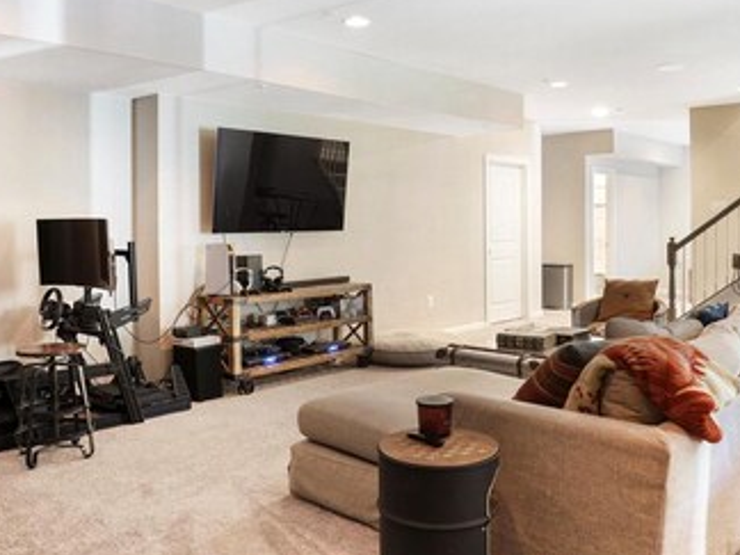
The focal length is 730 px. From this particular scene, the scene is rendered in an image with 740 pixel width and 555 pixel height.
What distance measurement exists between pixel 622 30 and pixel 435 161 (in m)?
2.97

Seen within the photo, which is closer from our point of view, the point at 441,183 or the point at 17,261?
the point at 17,261

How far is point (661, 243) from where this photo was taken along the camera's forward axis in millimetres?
11673

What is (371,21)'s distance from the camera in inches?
186

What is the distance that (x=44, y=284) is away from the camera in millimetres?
4894

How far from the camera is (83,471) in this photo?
3.77 metres

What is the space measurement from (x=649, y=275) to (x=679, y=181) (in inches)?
64.2

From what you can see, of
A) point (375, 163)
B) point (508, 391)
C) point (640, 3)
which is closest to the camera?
point (508, 391)

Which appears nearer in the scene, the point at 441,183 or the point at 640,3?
the point at 640,3

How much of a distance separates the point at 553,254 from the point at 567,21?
6247mm

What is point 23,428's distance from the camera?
3957mm

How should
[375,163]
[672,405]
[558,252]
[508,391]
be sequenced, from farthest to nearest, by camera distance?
[558,252] > [375,163] > [508,391] > [672,405]

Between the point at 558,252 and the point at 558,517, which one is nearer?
the point at 558,517

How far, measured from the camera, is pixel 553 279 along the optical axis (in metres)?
10.4

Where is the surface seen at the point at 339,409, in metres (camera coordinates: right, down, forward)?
(-0.12, 0.55, 3.16)

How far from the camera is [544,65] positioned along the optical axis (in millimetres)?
5870

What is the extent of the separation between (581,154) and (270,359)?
20.9ft

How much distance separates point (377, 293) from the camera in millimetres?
7029

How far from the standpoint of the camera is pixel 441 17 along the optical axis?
4.61 metres

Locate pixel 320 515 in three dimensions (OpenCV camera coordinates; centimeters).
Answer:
(-19, 97, 311)

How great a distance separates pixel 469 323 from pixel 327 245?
221 centimetres

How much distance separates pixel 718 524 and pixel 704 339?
0.69 meters

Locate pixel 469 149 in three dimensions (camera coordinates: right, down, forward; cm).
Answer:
(110, -141, 795)
